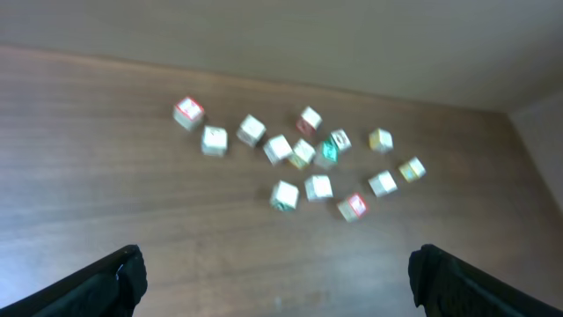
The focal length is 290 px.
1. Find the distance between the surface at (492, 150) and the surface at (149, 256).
It's about 845 millimetres.
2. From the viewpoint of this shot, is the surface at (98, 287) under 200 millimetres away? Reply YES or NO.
YES
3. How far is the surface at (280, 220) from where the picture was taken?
Estimated at 438 millimetres.
